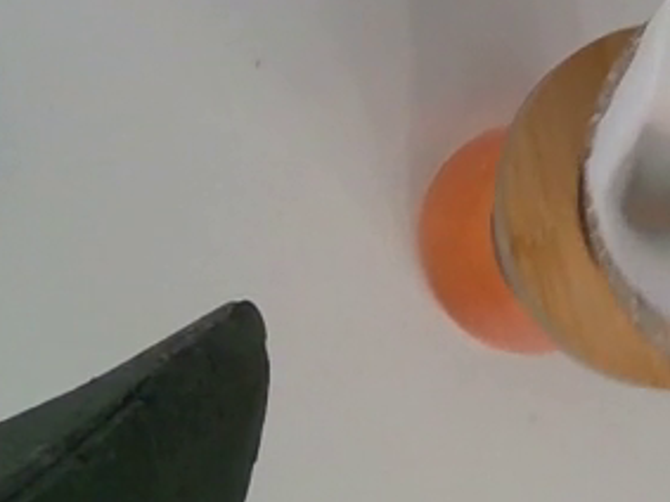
Say the depth of point (623, 271). Give it in metres. Answer in a sentence.
From the look of it, point (623, 271) is 0.206 metres from the camera.
Say the depth of point (10, 114). Give it in metres. Answer in a sentence.
From the look of it, point (10, 114) is 0.383 metres from the camera.
Say the depth of point (46, 39). Give it in metres. Answer in a sentence.
From the look of it, point (46, 39) is 0.386 metres from the camera.
Say the depth of point (43, 48). Give it in metres. Answer in a sentence.
From the look of it, point (43, 48) is 0.385 metres from the camera.
Say the depth of point (389, 387). Give it in metres. Answer in a sentence.
From the look of it, point (389, 387) is 0.393 metres from the camera.
